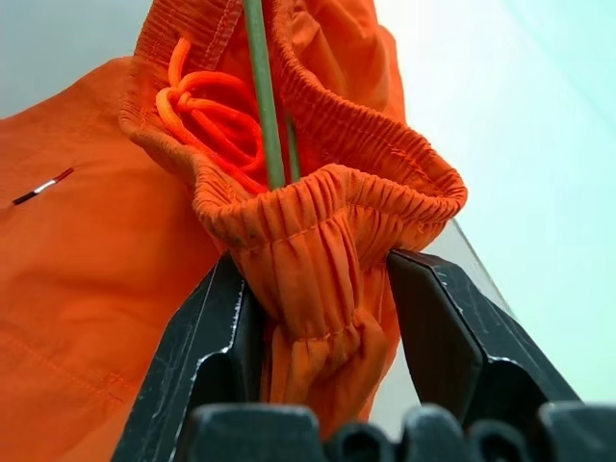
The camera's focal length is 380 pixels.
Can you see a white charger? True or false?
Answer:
false
